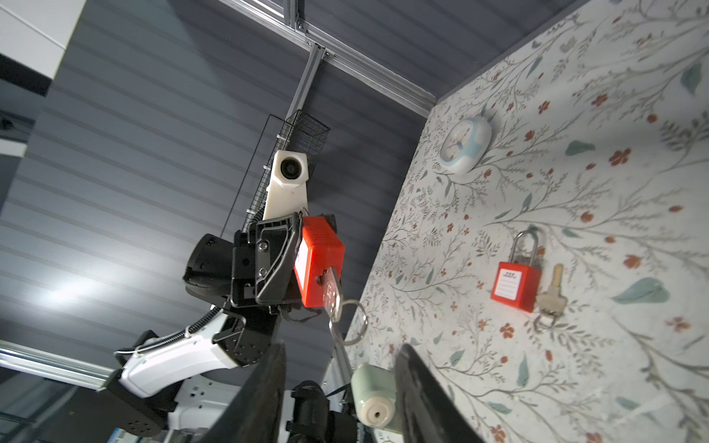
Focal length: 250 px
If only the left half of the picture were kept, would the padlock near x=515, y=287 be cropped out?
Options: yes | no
yes
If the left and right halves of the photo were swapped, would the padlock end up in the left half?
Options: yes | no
yes
